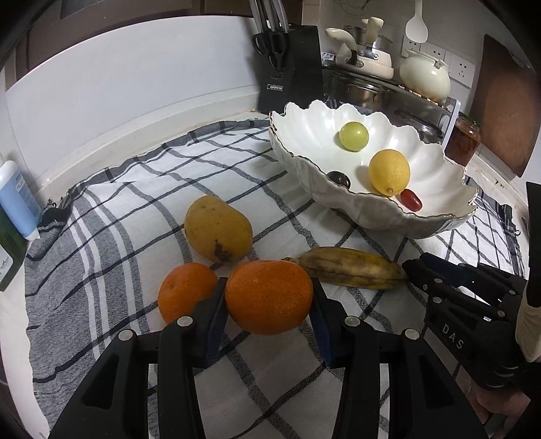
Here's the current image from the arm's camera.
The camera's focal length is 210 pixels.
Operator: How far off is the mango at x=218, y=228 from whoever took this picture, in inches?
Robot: 5.9 in.
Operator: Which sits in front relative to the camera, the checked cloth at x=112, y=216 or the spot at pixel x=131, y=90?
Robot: The checked cloth at x=112, y=216.
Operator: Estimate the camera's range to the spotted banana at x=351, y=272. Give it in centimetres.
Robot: 14.3 cm.
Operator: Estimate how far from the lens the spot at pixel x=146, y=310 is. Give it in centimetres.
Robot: 13.6 cm.
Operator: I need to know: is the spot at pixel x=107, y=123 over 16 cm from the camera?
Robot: Yes.
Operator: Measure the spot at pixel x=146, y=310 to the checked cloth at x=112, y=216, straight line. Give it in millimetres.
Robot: 140 mm.
